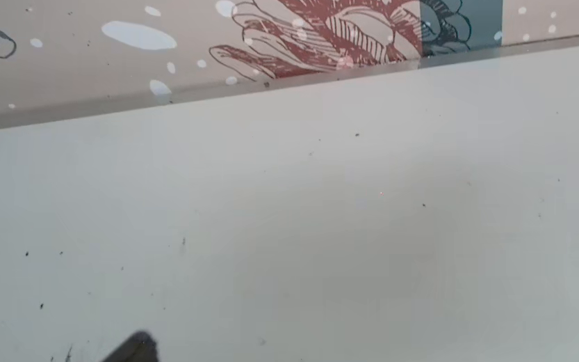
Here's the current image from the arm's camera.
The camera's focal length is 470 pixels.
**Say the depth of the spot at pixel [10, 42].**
approx. 49.5 centimetres

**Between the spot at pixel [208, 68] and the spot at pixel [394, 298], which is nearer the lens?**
the spot at pixel [394, 298]

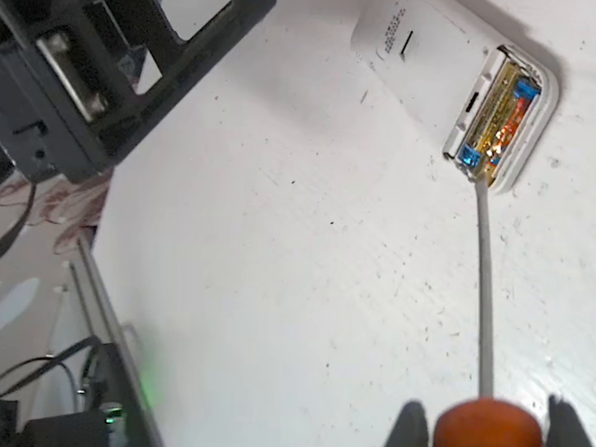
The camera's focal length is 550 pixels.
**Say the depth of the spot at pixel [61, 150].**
approx. 21.3 centimetres

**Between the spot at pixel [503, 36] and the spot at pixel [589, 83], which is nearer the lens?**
the spot at pixel [589, 83]

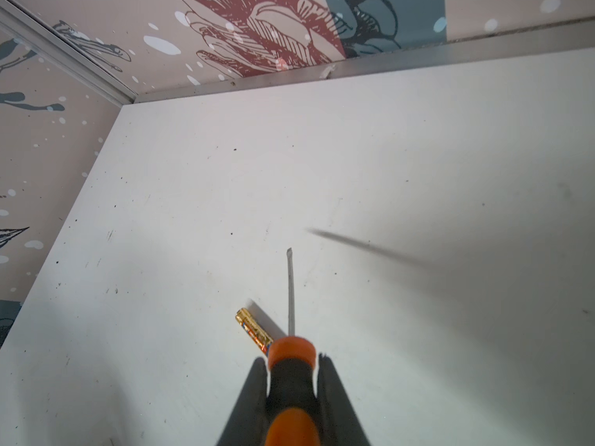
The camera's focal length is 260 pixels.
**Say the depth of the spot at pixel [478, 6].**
approx. 17.4 centimetres

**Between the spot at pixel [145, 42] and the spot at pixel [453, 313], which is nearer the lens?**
the spot at pixel [453, 313]

